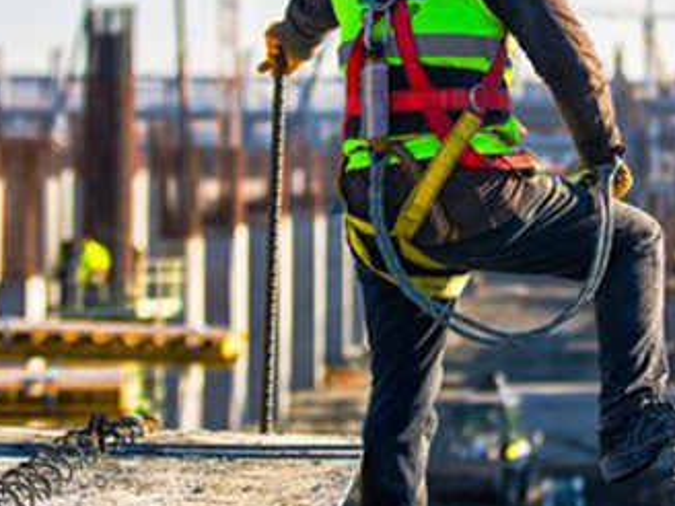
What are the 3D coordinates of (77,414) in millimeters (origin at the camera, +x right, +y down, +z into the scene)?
(-1408, 873, 12908)

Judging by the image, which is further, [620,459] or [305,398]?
[305,398]

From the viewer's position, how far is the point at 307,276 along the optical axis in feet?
119

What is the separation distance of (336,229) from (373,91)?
39409mm

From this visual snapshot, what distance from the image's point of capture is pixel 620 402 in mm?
5068

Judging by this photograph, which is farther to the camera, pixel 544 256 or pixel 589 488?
pixel 589 488

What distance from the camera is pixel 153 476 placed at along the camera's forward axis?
570cm

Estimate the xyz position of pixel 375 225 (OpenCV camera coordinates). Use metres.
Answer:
(0.08, -0.06, 4.93)

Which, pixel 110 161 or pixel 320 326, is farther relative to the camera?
pixel 320 326

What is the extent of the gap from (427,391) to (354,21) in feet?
2.70

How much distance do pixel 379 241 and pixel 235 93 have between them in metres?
65.5

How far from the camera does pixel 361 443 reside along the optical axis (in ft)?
18.8

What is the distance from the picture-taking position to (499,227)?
4.99 m

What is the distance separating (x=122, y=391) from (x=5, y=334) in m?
3.72

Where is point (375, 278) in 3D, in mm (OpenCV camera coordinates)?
(84, 56, 5174)

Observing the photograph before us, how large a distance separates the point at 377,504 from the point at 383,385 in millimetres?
257

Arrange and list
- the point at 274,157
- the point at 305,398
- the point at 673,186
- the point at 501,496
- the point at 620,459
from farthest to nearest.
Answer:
the point at 673,186
the point at 305,398
the point at 501,496
the point at 274,157
the point at 620,459

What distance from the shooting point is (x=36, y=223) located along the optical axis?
92.3ft

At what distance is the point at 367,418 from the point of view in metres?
5.20

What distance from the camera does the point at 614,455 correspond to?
5.05 metres

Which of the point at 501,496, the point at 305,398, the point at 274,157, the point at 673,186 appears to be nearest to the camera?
the point at 274,157

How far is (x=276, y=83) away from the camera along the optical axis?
20.9 ft

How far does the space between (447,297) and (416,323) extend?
90 millimetres
